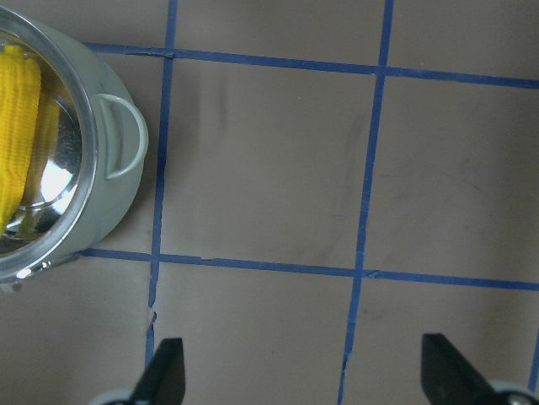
Q1. I need the approach-axis distance from the fingertips to the pot located at (87, 180). I need it in cm.
A1. around 16.6 centimeters

Q2. How would you describe where the corn located at (19, 72) is, relative to the fingers, on all three gripper axes? I need it in cm.
A2. left: 24.2 centimeters, up: 15.7 centimeters, forward: 20.8 centimeters

Q3. vertical offset, wrist-cam image, gripper line to the pot located at (87, 180)
I need it in cm.
A3. up: 6.0 centimeters

Q4. left/right distance from the fingertips to the pot located at (87, 180)
I need it in cm.
A4. left: 16.5 centimeters

